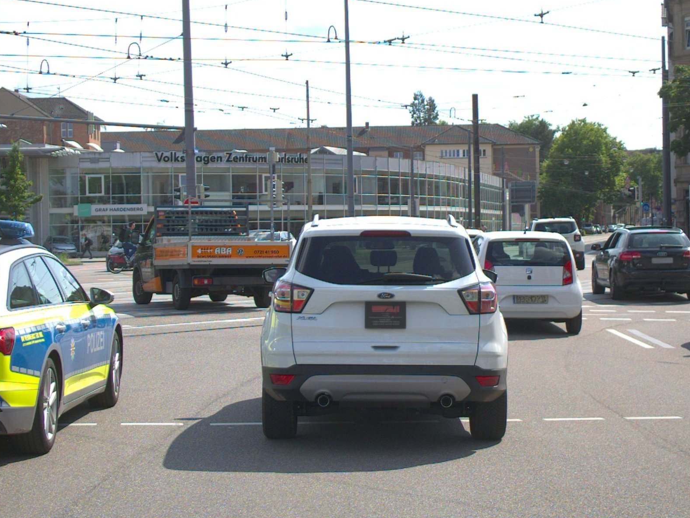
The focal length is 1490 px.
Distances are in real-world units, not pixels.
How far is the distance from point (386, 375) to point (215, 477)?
1.36 meters

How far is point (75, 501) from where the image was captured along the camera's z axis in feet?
28.0

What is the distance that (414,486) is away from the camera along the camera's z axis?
9.16 m

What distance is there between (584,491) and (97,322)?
4500mm

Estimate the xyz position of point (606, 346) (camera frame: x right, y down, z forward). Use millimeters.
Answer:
(3468, 1152, 19833)

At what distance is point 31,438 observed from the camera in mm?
9688

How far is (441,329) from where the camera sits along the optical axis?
400 inches

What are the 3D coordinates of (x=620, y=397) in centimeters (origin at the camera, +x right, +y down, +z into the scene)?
(264, 132, 1435)

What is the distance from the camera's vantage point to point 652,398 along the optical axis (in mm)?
14342

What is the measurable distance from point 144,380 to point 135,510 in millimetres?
7307

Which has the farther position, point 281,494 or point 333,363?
point 333,363

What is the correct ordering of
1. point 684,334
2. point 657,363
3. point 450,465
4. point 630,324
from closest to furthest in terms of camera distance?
point 450,465, point 657,363, point 684,334, point 630,324

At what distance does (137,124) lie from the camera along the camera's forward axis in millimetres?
57043

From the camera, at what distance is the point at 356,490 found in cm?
911

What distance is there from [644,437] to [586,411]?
169cm

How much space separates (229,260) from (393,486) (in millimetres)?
17850

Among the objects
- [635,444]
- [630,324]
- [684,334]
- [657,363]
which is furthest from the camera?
[630,324]

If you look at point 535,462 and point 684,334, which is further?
point 684,334

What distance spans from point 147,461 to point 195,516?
2.15 m

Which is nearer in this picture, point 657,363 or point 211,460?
point 211,460

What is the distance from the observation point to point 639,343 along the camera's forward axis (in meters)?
20.4

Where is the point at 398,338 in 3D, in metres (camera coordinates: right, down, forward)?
(0.36, 0.53, 10.12)

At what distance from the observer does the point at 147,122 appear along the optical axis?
187ft
